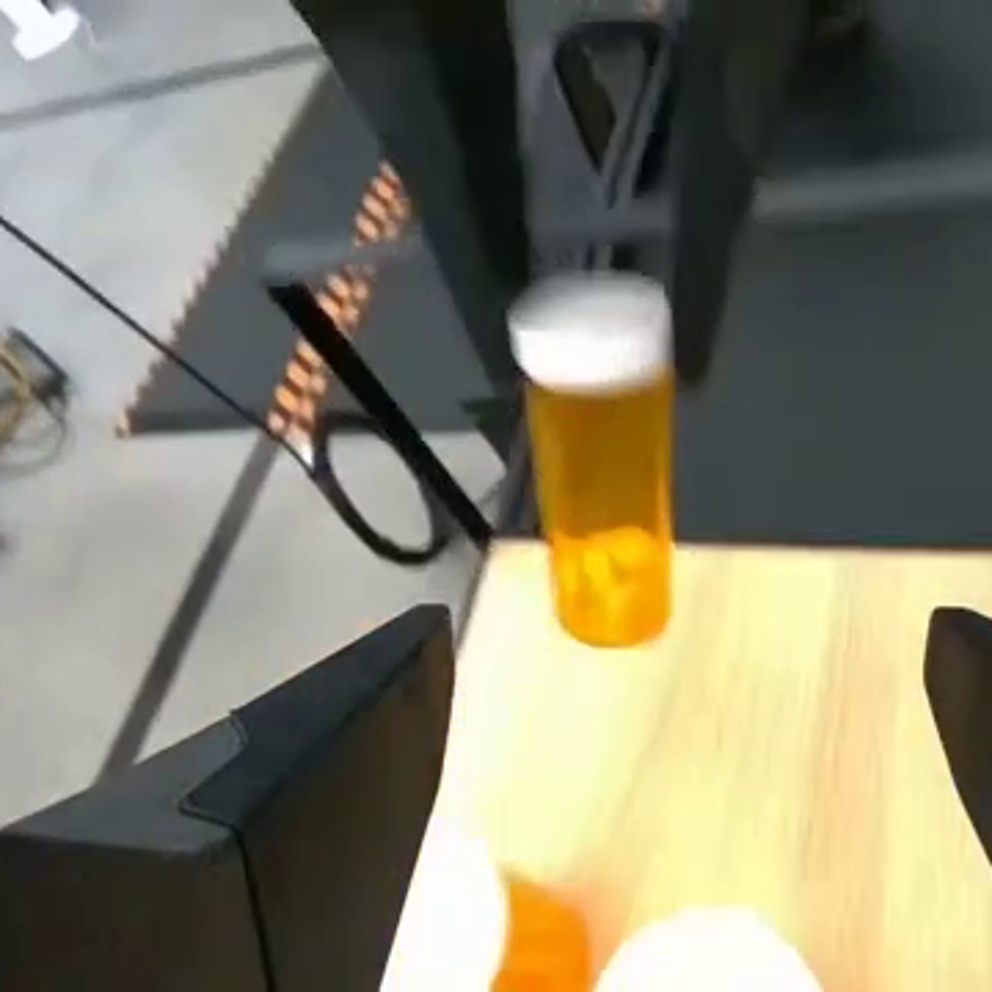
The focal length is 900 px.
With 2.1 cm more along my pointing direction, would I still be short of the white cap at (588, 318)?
Yes
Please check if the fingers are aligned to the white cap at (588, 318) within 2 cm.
No
